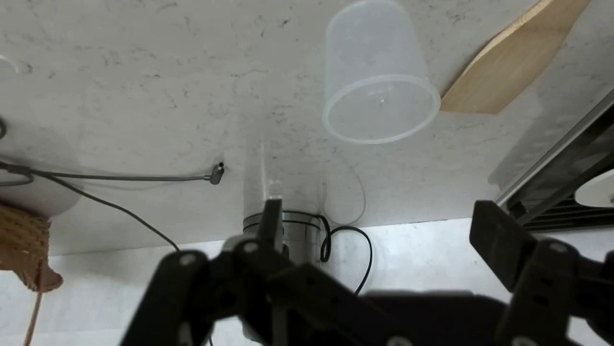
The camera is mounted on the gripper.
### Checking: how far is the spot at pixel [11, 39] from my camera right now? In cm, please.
The spot at pixel [11, 39] sits about 22.1 cm away.

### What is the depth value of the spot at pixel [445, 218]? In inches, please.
It's about 26.0 in away.

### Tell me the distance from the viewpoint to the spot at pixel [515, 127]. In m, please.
Somewhere near 0.361 m.

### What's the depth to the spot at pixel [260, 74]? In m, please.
0.263 m, roughly.

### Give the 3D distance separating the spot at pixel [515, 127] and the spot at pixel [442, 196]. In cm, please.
20.3 cm or so.

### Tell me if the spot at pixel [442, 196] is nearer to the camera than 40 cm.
no

